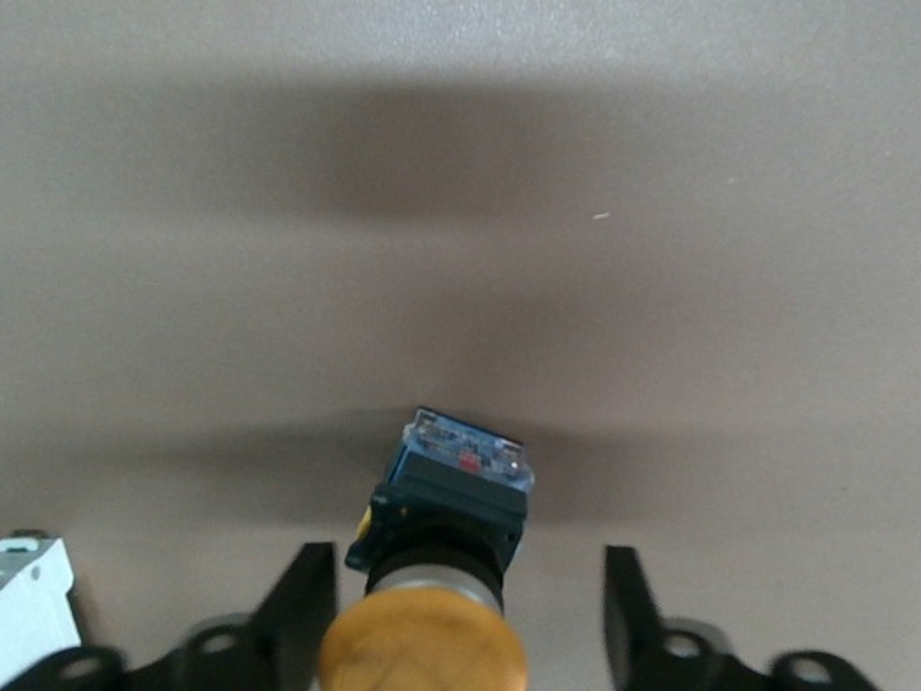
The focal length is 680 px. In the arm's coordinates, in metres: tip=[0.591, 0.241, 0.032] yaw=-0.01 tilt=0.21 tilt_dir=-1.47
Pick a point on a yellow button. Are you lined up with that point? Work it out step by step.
Yellow button: pixel (424, 674)
Spot straight below the gripper: (474, 580)
Offset right in the picture ≈ -0.007 m
Offset up in the picture ≈ 0.014 m (measured in the arm's xy plane; from this camera angle, the point appears below the landing spot)
Picture right, in the arm's axes = (cos(yaw), sin(yaw)) = (cos(-0.01), sin(-0.01)) = (1.000, -0.010)
Picture up, in the arm's axes = (-sin(yaw), cos(yaw)) = (0.010, 1.000)
Move = offset right · picture right + offset up · picture up = -0.007 · (1.000, -0.010) + 0.014 · (0.010, 1.000) = (-0.007, 0.014) m
Target = tip + move = (0.591, 0.241) + (-0.007, 0.014) = (0.584, 0.255) m
Distance to move = √((-0.007)² + 0.014²) = 0.016 m
Lined up (within 0.02 m)? 0.016 < 0.02, so yes
